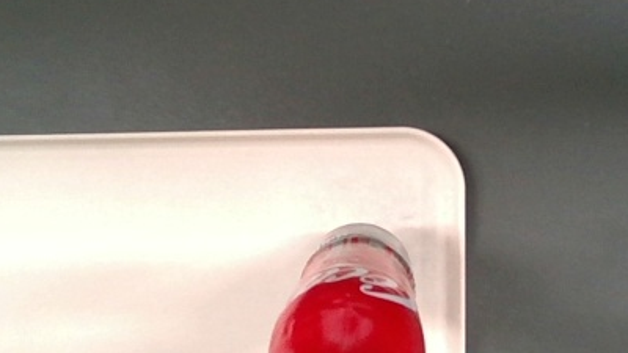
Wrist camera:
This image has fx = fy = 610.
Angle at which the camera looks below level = 82 degrees
